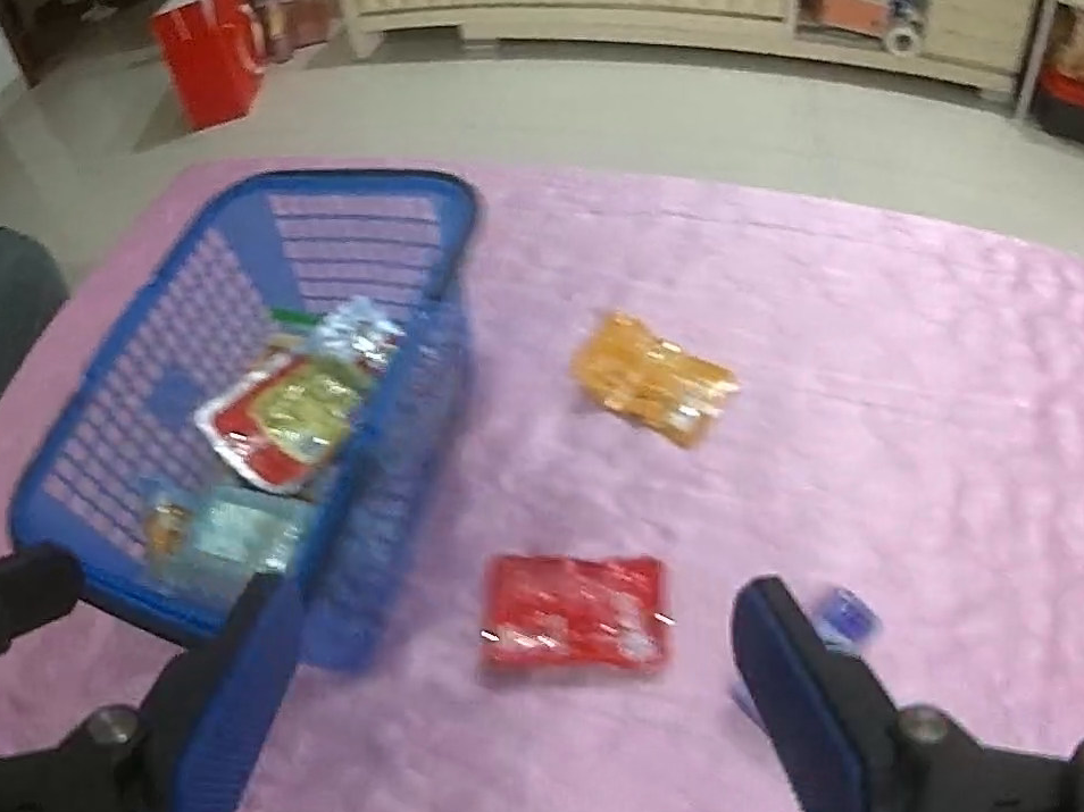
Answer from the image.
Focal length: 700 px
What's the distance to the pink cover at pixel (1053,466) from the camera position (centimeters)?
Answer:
33.1 centimeters
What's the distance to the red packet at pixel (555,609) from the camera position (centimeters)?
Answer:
32.4 centimeters
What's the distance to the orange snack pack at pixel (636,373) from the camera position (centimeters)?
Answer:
40.5 centimeters
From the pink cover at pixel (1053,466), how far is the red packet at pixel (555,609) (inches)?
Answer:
12.4 inches
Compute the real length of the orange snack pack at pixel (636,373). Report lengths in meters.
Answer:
0.089 meters
